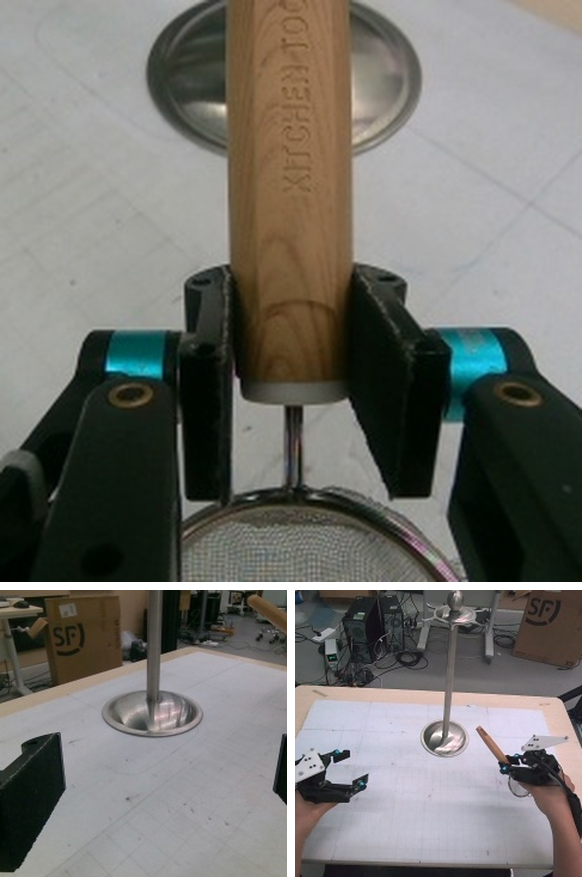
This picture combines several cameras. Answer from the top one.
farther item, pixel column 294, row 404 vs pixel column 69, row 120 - Pixel column 69, row 120
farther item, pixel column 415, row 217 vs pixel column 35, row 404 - Pixel column 415, row 217
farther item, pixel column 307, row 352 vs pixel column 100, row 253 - Pixel column 100, row 253
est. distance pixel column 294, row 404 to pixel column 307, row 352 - 0.4 inches
